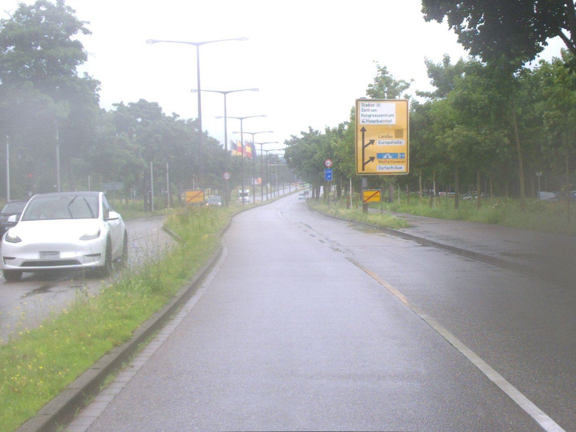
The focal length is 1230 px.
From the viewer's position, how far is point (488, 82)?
49543mm

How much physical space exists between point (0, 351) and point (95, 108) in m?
63.3

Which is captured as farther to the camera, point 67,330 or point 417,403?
point 67,330

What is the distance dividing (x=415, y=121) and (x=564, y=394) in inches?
2379

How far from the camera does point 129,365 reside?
10.4m

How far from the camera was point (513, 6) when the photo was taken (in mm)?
31947

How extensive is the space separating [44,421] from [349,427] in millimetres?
1965

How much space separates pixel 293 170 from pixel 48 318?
57927 mm

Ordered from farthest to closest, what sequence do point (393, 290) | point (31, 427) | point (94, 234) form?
point (94, 234)
point (393, 290)
point (31, 427)

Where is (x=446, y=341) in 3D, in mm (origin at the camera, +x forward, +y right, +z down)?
(12787, 1645, 1289)

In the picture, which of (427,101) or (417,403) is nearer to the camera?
(417,403)

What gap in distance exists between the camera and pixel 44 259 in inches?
883

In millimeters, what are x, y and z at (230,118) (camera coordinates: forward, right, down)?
(62890, -2950, -4928)

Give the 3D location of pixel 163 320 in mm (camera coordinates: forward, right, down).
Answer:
(13531, -1361, 1133)

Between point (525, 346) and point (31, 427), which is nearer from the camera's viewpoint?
point (31, 427)

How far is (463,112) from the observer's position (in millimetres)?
59617

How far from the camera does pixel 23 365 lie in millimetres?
9369

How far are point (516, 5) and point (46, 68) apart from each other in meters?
39.4

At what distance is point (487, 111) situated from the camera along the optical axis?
5081 cm

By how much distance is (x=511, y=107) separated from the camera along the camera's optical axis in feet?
166

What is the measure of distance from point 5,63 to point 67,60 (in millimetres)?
3951

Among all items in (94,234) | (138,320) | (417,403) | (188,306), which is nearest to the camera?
(417,403)

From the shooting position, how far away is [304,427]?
798cm
